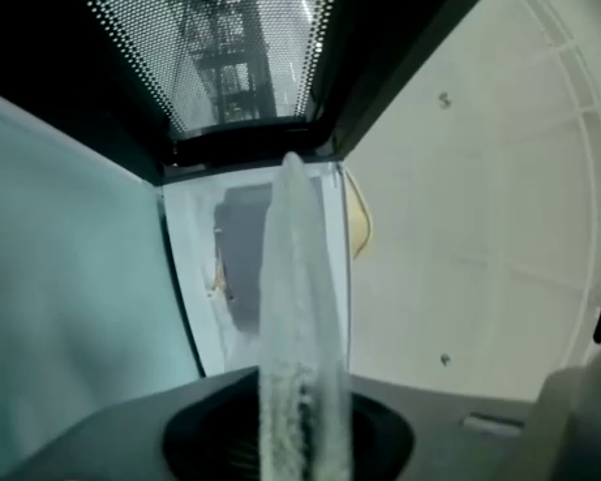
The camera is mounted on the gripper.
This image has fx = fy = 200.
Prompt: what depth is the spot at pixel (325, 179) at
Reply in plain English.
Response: Close to 259mm.

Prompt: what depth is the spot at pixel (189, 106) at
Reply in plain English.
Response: Close to 135mm.

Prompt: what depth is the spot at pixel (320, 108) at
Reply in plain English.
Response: Close to 160mm.

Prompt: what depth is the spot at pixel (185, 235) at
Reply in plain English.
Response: Close to 236mm.

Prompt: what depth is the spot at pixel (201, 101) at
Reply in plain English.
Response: Close to 134mm.

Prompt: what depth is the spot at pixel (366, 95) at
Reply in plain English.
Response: Close to 131mm.

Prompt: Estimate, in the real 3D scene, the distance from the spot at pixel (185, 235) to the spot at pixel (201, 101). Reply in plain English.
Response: I'd say 167mm.

